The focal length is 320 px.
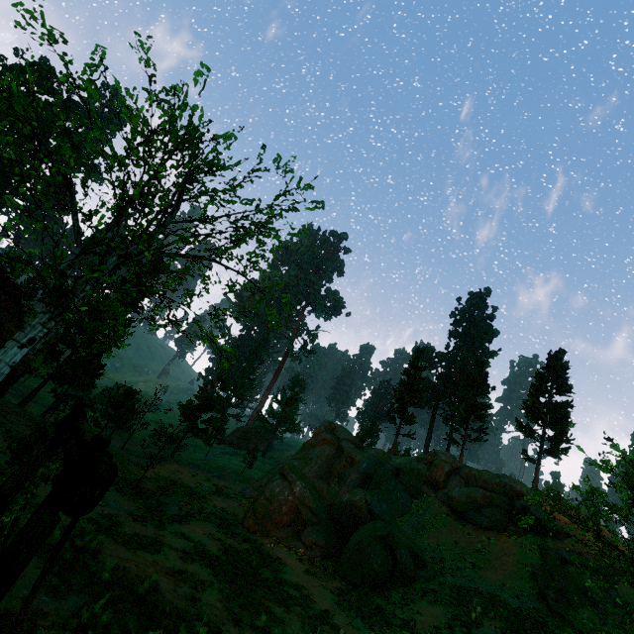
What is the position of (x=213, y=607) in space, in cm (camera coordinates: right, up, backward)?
(-336, -943, -1028)

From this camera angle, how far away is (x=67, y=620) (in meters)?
6.64

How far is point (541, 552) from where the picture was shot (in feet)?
73.7

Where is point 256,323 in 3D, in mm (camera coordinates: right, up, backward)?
(-14702, -1554, -76500)

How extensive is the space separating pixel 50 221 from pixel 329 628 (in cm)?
9796

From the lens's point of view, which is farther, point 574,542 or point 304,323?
point 304,323

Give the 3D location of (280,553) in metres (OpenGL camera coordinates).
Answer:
(-2.30, -15.02, -20.16)

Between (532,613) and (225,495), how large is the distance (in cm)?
2348

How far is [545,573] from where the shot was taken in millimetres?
21219

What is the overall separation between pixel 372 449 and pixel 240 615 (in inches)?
1266

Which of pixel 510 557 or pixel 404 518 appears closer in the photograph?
pixel 510 557

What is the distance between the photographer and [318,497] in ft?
83.5

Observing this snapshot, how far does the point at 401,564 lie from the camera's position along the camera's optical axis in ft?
64.7

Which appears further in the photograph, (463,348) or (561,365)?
(463,348)

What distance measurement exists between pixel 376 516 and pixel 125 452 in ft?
95.8

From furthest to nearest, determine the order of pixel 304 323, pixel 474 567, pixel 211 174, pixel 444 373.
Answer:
pixel 304 323
pixel 444 373
pixel 474 567
pixel 211 174

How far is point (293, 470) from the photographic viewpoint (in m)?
25.6

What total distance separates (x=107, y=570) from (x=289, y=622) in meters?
7.21

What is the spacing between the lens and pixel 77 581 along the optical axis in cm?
802

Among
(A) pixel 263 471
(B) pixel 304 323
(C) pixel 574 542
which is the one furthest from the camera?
(B) pixel 304 323

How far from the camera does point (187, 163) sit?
13.5 meters

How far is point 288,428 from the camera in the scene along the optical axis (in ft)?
198

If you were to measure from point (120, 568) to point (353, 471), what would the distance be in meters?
28.4
